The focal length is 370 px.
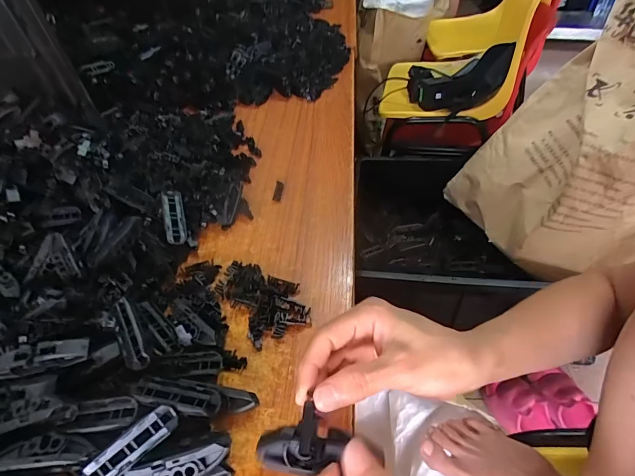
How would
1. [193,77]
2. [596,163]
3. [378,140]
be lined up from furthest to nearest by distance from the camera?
[378,140], [193,77], [596,163]

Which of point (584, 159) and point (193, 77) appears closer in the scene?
point (584, 159)

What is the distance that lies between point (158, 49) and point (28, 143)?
43.1 centimetres

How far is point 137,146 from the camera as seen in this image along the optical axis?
487 millimetres

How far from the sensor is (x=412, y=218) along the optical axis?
1.03 m

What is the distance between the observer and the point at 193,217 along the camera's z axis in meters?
0.44

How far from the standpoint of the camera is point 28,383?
29.6 cm

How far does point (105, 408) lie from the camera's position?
0.28 m

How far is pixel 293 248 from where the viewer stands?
1.395ft

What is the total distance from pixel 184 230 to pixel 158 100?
0.39 m

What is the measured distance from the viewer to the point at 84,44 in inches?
31.09

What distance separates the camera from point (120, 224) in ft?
1.39

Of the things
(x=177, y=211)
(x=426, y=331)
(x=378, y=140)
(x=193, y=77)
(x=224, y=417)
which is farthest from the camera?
(x=378, y=140)

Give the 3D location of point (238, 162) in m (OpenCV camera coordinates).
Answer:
(-0.116, -0.112, 0.545)

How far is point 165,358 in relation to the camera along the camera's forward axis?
0.33 m

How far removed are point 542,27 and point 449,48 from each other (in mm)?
574

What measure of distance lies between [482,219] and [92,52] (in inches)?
36.49

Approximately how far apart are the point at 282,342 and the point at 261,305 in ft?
0.14

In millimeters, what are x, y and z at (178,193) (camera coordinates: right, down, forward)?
(-165, -53, 440)

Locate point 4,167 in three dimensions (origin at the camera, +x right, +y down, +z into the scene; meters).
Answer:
(-0.373, -0.085, 0.444)

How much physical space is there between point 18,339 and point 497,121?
1.04 metres

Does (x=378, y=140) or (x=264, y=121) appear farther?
(x=378, y=140)

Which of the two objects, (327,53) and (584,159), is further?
(327,53)
